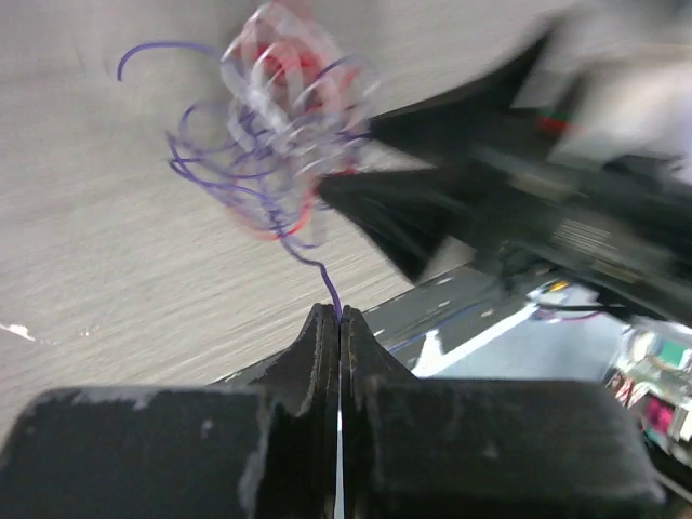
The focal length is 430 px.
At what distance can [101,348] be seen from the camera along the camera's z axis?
0.275m

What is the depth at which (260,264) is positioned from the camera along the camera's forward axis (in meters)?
0.316

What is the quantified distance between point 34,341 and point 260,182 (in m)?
0.169

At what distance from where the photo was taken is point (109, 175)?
24.1cm

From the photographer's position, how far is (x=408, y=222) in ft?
0.673

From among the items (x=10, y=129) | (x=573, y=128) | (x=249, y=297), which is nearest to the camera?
(x=573, y=128)

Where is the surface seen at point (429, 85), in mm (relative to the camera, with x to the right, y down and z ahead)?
(66, -141, 338)

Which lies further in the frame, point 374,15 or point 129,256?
point 374,15

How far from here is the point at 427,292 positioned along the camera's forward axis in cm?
43.0

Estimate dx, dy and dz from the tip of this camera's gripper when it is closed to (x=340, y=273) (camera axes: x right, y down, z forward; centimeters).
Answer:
(-0.3, -0.9, 21.1)

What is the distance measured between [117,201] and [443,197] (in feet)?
0.626

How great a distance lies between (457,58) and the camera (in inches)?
13.50

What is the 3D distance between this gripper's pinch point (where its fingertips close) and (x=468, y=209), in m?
0.069

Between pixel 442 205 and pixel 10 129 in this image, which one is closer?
pixel 442 205

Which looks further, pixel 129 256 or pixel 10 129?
pixel 129 256

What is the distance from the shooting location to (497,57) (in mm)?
365

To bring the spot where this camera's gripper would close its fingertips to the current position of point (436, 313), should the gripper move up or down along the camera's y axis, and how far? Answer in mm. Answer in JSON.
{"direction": "down", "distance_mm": 36}

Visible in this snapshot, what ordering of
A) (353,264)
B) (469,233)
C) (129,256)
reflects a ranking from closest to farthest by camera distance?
(469,233) < (129,256) < (353,264)

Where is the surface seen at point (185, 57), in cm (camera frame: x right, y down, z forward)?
(-9.2, -11.6, 24.0)

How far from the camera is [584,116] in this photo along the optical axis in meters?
0.157

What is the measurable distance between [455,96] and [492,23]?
0.186 meters

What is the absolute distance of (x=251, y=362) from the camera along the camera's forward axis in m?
0.345

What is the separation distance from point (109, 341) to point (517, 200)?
26.0 centimetres

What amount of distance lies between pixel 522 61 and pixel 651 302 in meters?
0.119

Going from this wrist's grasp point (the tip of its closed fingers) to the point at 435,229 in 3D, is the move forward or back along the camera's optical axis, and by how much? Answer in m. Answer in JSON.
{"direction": "forward", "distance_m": 0.049}

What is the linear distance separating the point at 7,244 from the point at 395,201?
0.210 metres

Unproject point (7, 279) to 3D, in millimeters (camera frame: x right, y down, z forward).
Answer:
(-189, 10, 234)
